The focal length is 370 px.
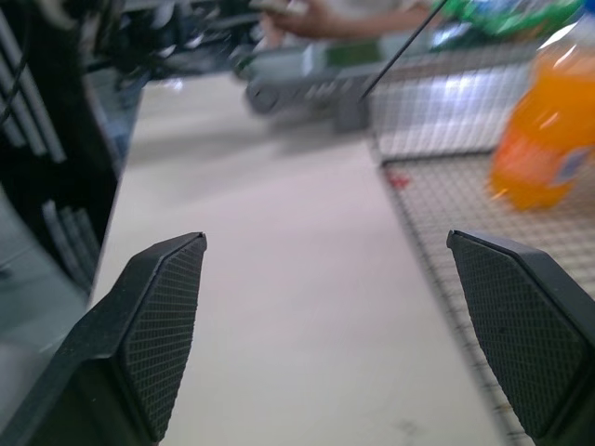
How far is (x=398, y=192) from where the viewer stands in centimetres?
33.2

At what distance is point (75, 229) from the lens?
77.5 cm

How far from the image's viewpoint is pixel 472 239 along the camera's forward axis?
89 mm

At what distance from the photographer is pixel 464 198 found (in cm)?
32.3

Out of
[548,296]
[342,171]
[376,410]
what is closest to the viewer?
[548,296]

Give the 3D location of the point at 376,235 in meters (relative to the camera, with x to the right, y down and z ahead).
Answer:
(0.065, 0.009, 0.291)

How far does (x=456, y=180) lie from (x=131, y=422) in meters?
0.342

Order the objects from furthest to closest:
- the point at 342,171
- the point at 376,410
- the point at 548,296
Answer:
the point at 342,171 → the point at 376,410 → the point at 548,296

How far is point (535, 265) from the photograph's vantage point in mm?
71

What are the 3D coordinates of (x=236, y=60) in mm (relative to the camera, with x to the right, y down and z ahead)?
(-68, -190, 425)

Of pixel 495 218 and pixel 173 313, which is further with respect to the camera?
pixel 495 218

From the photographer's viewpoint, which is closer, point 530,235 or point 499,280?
point 499,280

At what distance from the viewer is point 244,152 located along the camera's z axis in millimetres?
398

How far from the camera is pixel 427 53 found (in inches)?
15.83

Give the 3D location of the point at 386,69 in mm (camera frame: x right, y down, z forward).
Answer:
(78, -132, 311)

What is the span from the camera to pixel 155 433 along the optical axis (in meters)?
0.064

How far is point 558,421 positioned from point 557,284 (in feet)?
0.076

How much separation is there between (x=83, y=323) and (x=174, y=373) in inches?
0.85

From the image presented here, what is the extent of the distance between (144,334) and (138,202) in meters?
0.307

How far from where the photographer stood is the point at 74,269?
81.0 cm

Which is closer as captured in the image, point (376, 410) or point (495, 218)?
point (376, 410)

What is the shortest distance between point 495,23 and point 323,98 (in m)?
0.242

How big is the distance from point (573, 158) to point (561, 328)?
268 millimetres
